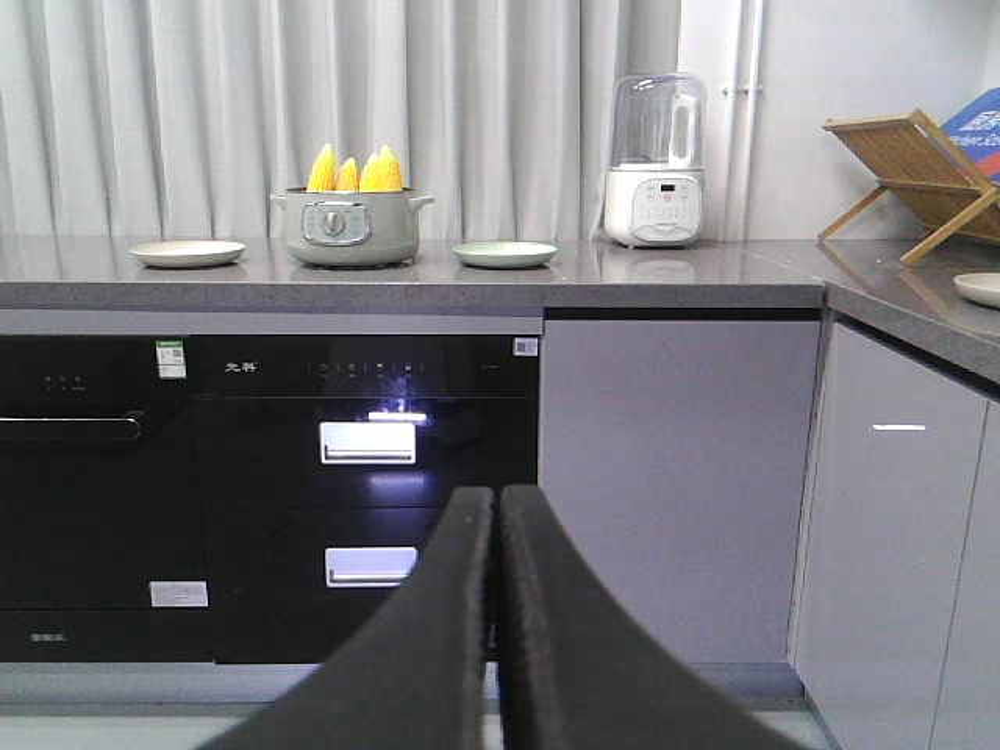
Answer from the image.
Based on this photo, what's the distance between the wooden rack at <914, 160> and the pot at <335, 227> (feet)? Round it.
Answer: 4 feet
What depth does the camera see the white blender at (feet)? Round it.
Answer: 5 feet
Does the pot fit in 0.3 feet of space side to side?
Answer: no
Depth reading at the wooden rack (feet)? Round it.
Answer: 5 feet
